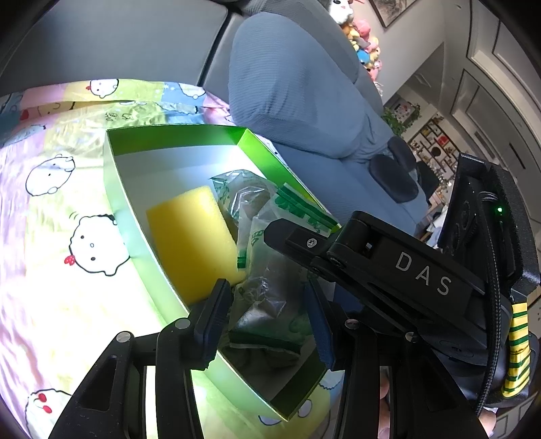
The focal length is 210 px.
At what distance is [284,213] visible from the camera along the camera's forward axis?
0.140 meters

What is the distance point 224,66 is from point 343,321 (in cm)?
60.3

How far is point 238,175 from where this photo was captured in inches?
6.92

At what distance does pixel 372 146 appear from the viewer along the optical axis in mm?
1042

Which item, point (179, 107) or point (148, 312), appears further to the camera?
point (179, 107)

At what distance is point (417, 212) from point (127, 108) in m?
1.500

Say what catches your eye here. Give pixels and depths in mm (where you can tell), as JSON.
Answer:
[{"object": "green box", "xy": [114, 188], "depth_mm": 133}, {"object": "clear fruit packet", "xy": [266, 270]}, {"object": "yellow sponge", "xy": [189, 236], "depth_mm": 153}, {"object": "pastel cartoon blanket", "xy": [68, 236]}]

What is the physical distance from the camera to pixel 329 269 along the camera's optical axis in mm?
80

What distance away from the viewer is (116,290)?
133 mm

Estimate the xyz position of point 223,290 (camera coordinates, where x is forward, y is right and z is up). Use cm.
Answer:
(9.9, -2.2, -2.9)

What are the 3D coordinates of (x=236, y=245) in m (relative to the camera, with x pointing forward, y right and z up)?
(0.156, -0.024, -0.011)

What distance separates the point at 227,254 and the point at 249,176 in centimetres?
6.8

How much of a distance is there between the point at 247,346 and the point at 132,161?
209mm

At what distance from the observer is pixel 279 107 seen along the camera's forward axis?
1.321 feet

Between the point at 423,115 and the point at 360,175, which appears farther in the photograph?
the point at 423,115

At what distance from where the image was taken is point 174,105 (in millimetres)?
373

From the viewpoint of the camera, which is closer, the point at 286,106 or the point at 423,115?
the point at 286,106

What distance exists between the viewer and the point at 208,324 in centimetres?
7.5
